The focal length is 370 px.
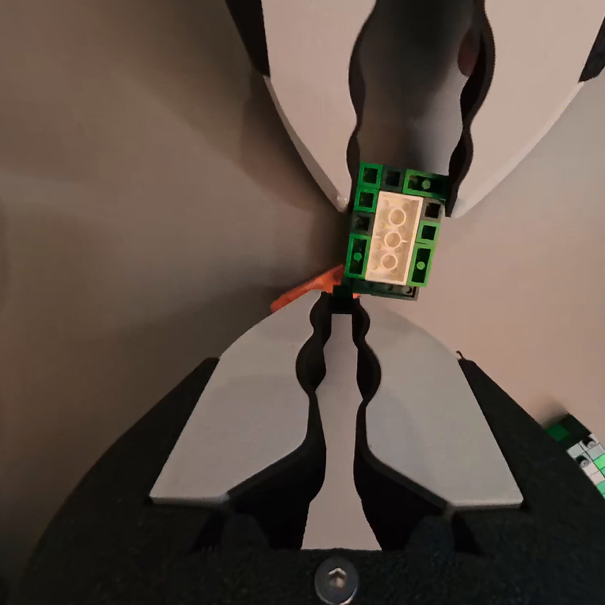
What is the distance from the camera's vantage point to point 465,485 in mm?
60

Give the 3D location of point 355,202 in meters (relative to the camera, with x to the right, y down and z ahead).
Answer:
(0.020, -0.035, 0.132)

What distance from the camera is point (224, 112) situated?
0.488 feet

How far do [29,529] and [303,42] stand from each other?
0.259m

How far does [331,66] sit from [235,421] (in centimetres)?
8.8

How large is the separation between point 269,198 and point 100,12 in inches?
3.18

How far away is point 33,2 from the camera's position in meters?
0.143

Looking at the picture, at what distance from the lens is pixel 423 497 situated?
60mm

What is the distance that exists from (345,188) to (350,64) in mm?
37

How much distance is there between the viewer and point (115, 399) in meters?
0.184

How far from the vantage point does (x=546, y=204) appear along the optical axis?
0.499 ft

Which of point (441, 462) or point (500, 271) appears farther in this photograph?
point (500, 271)

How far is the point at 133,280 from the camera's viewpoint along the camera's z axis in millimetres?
168

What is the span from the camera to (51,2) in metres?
0.142

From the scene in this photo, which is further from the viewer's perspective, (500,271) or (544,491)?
(500,271)

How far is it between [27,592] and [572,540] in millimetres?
80

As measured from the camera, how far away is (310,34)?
0.091 m

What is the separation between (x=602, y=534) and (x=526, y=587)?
0.019m

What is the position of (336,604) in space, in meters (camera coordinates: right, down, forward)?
(0.005, 0.042, 0.048)

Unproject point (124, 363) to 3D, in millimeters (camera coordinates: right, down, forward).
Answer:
(-80, 29, 179)
